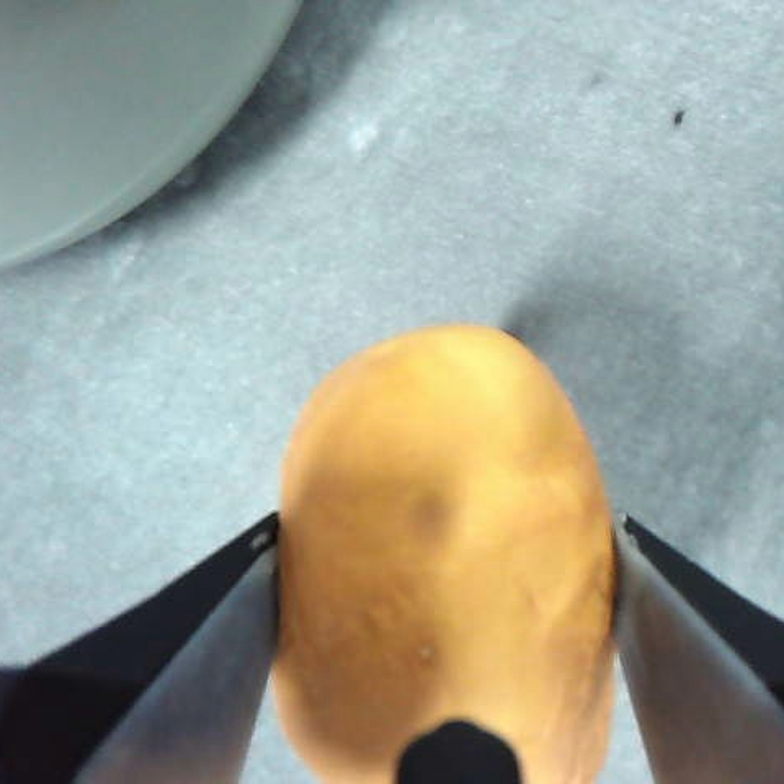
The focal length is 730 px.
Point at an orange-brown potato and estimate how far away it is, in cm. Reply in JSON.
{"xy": [446, 543], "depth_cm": 10.0}
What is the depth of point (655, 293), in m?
0.20
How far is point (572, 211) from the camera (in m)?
0.20
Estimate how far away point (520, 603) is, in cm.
10.0
